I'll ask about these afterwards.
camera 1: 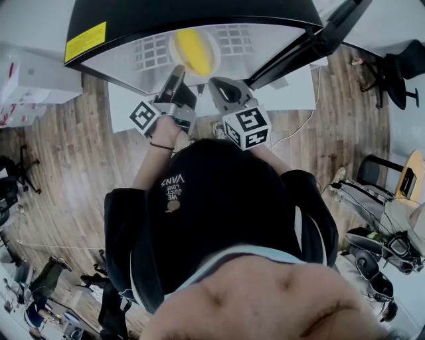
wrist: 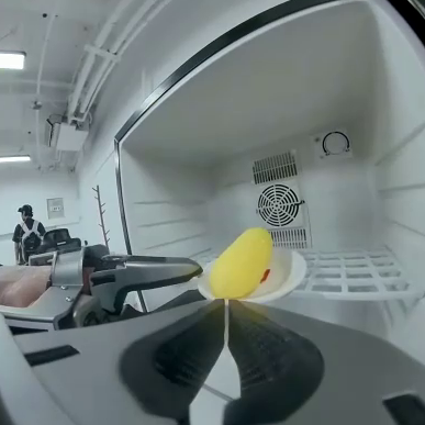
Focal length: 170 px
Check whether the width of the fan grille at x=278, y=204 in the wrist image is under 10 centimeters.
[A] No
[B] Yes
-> B
